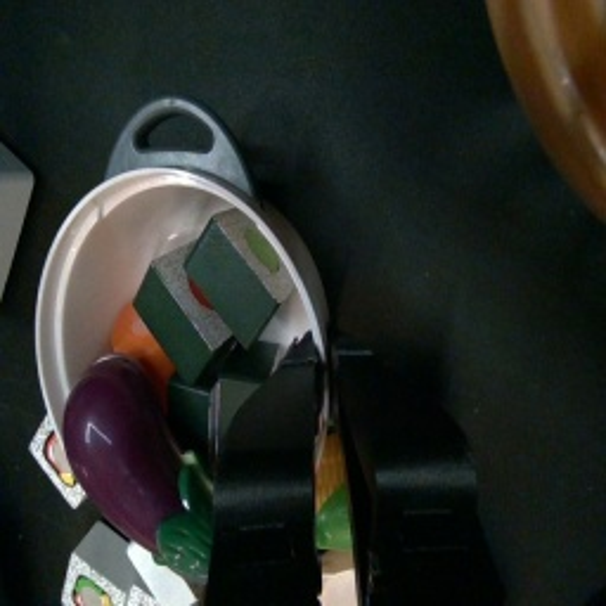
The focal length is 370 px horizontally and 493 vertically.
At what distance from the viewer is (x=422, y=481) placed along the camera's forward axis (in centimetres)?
7.1

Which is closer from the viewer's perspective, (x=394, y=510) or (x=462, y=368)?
(x=394, y=510)

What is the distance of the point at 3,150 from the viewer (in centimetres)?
17.5

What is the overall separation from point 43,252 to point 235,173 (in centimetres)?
13.1

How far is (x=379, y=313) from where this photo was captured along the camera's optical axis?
15.7 centimetres

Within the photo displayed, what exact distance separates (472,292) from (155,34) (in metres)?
0.154

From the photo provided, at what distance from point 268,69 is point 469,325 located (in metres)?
0.112

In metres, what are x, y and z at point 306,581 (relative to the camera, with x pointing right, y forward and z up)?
(0.000, 0.066, -0.037)

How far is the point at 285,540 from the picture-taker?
0.070 m

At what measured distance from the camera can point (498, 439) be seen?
15.7 centimetres

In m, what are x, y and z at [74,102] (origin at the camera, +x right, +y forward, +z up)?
(-0.106, 0.169, 0.068)

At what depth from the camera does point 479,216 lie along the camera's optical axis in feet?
0.466

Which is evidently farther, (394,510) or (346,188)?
(346,188)

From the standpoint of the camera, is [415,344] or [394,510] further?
[415,344]

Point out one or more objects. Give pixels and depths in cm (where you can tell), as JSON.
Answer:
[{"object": "dark green block", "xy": [237, 271], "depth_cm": 12.2}, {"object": "eggplant", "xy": [119, 441]}, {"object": "pot", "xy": [138, 256]}]

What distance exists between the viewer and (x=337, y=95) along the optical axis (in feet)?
0.475

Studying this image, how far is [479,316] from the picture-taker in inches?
5.90
